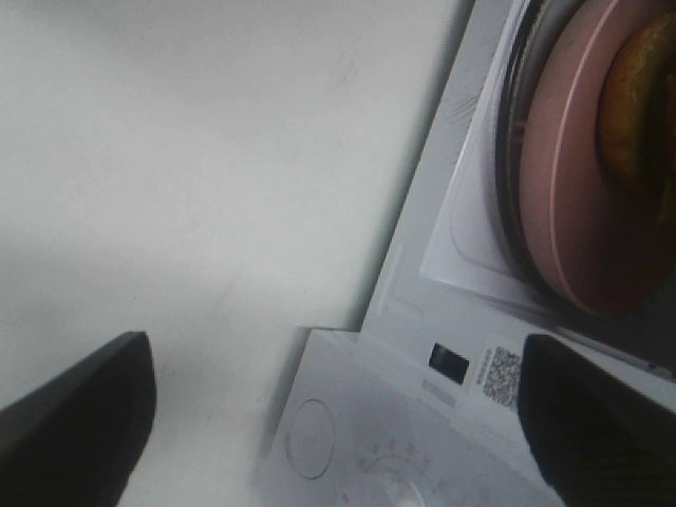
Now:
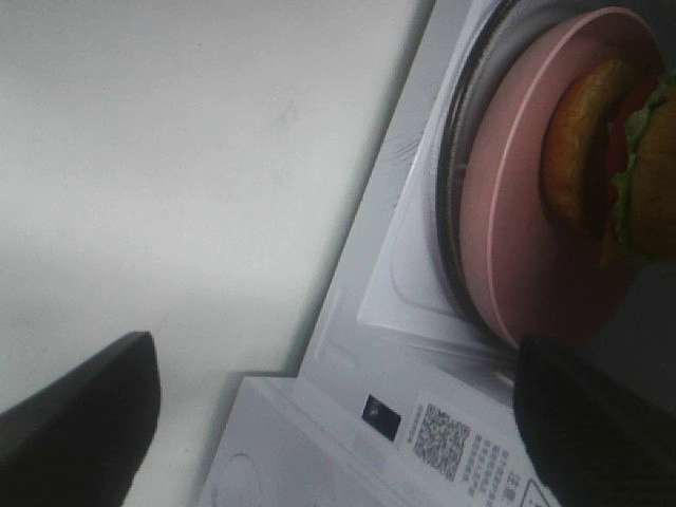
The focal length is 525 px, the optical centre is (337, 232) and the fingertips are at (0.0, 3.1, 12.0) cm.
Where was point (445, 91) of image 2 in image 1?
[503, 47]
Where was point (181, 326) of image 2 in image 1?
[251, 285]
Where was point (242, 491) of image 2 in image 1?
[316, 434]
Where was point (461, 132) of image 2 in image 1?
[520, 87]
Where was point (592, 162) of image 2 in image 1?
[650, 116]
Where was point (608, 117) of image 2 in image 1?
[667, 70]
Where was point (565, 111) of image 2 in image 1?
[622, 66]
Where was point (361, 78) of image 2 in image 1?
[418, 37]
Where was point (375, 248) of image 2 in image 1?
[436, 204]
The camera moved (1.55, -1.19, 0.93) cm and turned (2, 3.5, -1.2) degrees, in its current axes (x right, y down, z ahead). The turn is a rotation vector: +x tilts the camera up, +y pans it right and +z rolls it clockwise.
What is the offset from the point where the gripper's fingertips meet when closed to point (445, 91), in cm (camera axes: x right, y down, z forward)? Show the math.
In image 1: (503, 47)
Lens distortion: small
With the camera's turn undone = (503, 47) rotated by (-2, -3.5, 1.2) degrees = (470, 73)
Shift in x = 470 - 445 = 25 px
Pixels from centre = 470 - 337 = 133 px
Depth = (focal length × move right - pixels from centre × move ahead) / shift = (525 × 1.55 - 133 × 0.93) / 25 = (813.75 - 123.69) / 25 = 690.06 / 25 = 27.6 cm
Right of the camera = (x - centre x) × depth / focal length = (445 - 337) × 27.6 / 525 = 5.7 cm
Down from the camera = (y - centre y) × depth / focal length = (91 - 232) × 27.6 / 525 = -7.4 cm
From the fingertips = (right, down, depth) - fingertips = (5.7, -7.4, 27.6) - (0.0, 3.1, 12.0) = (5.7, -10.5, 15.6) cm
Between the fingers? no
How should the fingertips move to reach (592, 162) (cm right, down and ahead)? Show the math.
In image 1: (650, 116)
Lens distortion: small
With the camera's turn undone = (650, 116) rotated by (-2, -3.5, 1.2) degrees = (608, 145)
Shift in y = 145 - 162 = -17 px
Pixels from centre = 145 - 232 = -87 px
Depth = (focal length × move down - pixels from centre × move ahead) / shift = (525 × (-1.19) - (-87) × 0.93) / (-17) = (-624.75 - (-80.91)) / (-17) = -543.84 / (-17) = 32.0 cm
Right of the camera ≈ 15.3 cm
Down from the camera ≈ -4.2 cm
From the fingertips = (right, down, depth) - fingertips = (15.3, -4.2, 32.0) - (0.0, 3.1, 12.0) = (15.3, -7.3, 20.0) cm
Between the fingers? no
